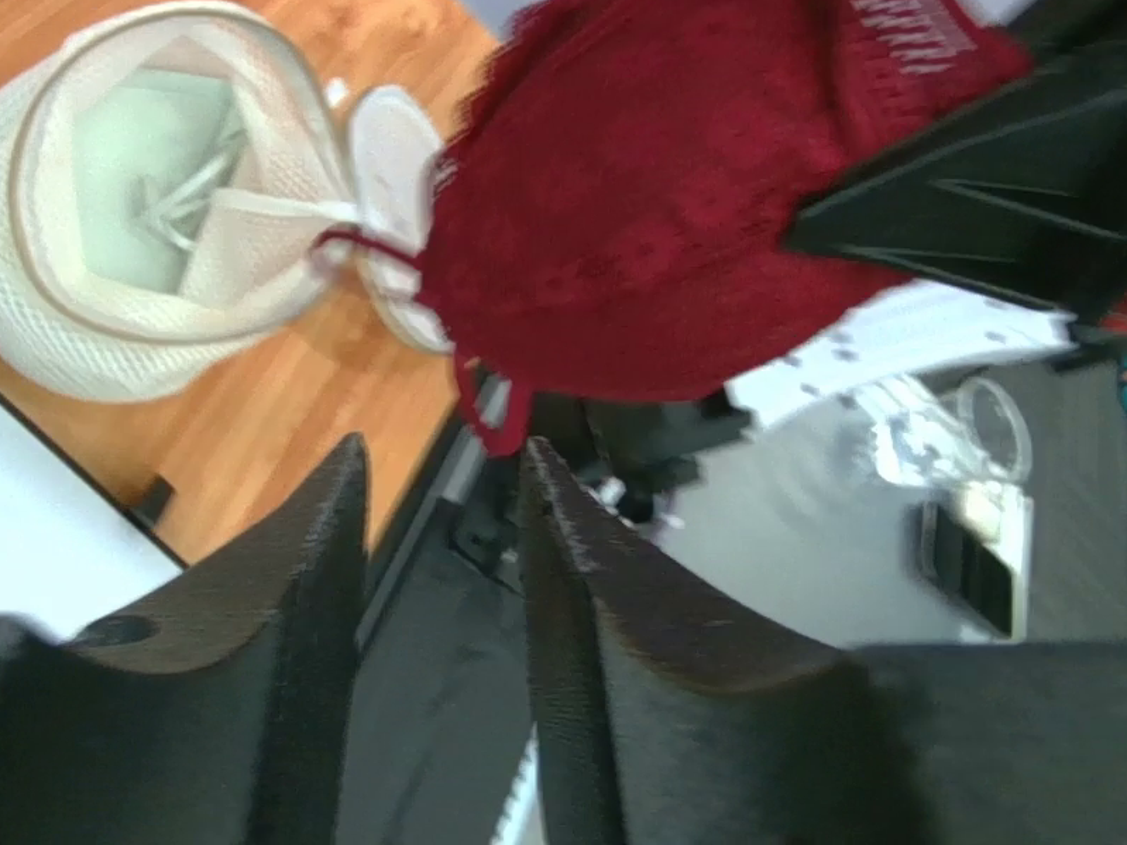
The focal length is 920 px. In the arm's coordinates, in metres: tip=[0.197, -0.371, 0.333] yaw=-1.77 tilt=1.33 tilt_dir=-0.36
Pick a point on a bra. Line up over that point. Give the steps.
Bra: at (679, 189)
Spot straight below the gripper: (49, 630)
Gap right in the image ≈ 0.065 m
Gap up in the image ≈ 0.076 m
Image right, in the arm's axes = (cos(yaw), sin(yaw)) = (cos(-1.77), sin(-1.77)) = (-0.198, -0.980)
Image up, in the arm's axes = (-sin(yaw), cos(yaw)) = (0.980, -0.198)
Move = gap right × image right + gap up × image up = 0.065 × (-0.198, -0.980) + 0.076 × (0.980, -0.198) = (0.062, -0.079) m
Target = tip + move = (0.197, -0.371) + (0.062, -0.079) = (0.259, -0.450) m
Length of the move = √(0.062² + (-0.079)²) = 0.100 m
Lined up to begin with (within 0.02 m)? 0.100 ≥ 0.02, so no
